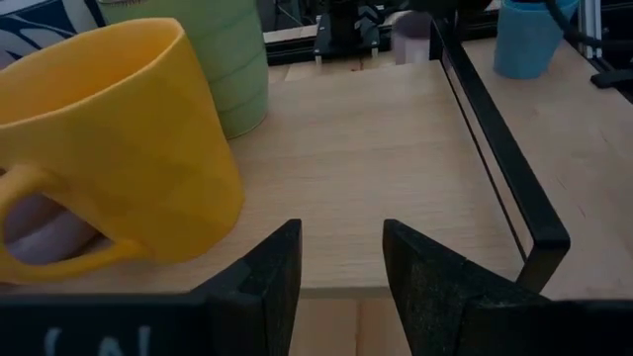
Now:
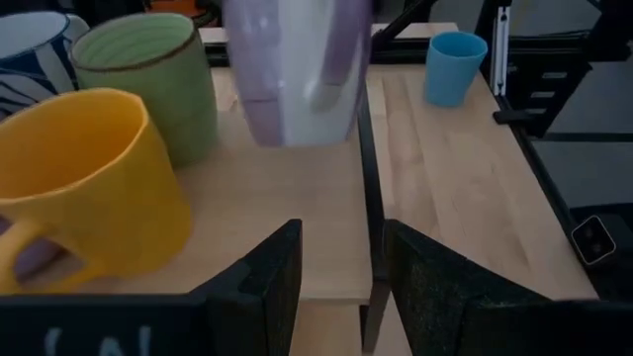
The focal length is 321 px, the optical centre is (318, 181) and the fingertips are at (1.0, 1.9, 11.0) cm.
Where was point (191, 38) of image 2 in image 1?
out of view
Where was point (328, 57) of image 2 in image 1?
out of view
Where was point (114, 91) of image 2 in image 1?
[148, 19]
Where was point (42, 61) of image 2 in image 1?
[69, 13]
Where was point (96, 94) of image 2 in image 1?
[125, 24]
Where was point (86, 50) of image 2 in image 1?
out of view
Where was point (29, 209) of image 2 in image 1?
[21, 140]
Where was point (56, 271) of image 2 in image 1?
[87, 253]
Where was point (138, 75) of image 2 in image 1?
[176, 6]
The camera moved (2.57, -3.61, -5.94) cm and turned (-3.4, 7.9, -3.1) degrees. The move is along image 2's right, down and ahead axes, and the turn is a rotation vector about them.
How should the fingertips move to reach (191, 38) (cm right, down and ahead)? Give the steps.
In image 1: out of view, so can't triangulate
Estimated depth ≈ 22.4 cm
Right of the camera ≈ -9.0 cm
Down from the camera ≈ -10.1 cm
Offset = (right, down, depth) − fingertips = (-9.0, -10.1, 22.4) − (1.0, 1.9, 11.0) = (-10.0, -12.0, 11.4) cm
Would closing now pinch that exact spot? no
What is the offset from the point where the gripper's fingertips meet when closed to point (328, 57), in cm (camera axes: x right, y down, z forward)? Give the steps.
In image 1: out of view, so can't triangulate
Estimated depth ≈ 14.0 cm
Right of the camera = (x − centre x) × depth ÷ focal length = (328 − 318) × 14.0 ÷ 321 = 0.4 cm
Down from the camera = (y − centre y) × depth ÷ focal length = (57 − 181) × 14.0 ÷ 321 = -5.4 cm
Offset = (right, down, depth) − fingertips = (0.4, -5.4, 14.0) − (1.0, 1.9, 11.0) = (-0.6, -7.3, 3.0) cm
Would closing now pinch that exact spot? no
